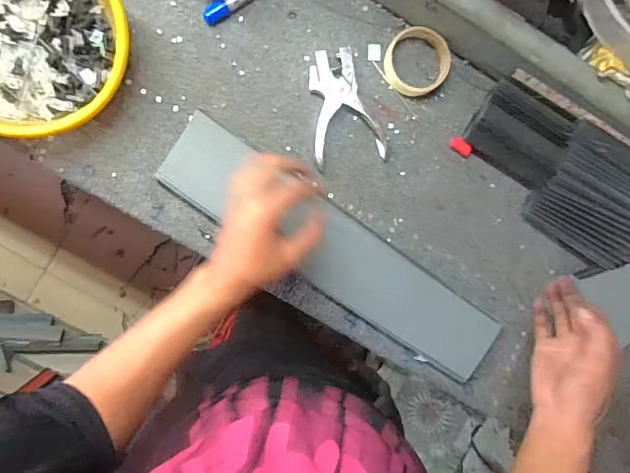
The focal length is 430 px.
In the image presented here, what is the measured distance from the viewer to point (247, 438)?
35.9 cm

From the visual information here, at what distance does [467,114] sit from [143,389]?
1.742 feet

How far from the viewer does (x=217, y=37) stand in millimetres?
571

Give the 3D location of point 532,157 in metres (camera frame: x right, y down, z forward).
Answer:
(0.304, -0.110, 0.606)

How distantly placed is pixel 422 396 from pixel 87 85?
1399 mm

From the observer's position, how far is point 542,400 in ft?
1.577

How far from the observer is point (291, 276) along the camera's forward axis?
0.588m

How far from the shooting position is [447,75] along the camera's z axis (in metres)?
0.592

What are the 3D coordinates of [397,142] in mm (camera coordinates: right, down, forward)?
(115, -131, 601)

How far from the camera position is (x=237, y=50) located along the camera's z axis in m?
0.576

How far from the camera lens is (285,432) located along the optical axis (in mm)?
373

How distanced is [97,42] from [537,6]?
555 millimetres

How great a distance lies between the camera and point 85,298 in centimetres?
140.6

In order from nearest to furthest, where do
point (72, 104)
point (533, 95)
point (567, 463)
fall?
point (567, 463)
point (72, 104)
point (533, 95)

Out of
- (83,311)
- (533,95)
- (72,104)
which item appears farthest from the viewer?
(83,311)

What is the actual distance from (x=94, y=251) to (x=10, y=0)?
1010 millimetres

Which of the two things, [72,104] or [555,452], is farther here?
[72,104]

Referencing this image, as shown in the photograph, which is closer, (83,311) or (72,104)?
(72,104)

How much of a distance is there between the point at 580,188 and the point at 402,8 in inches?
13.67

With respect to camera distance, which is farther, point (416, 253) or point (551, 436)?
point (416, 253)

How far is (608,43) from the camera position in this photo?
0.539 meters

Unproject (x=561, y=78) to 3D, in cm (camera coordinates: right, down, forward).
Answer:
(32.5, -20.8, 57.0)

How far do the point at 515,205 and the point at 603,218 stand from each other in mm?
115
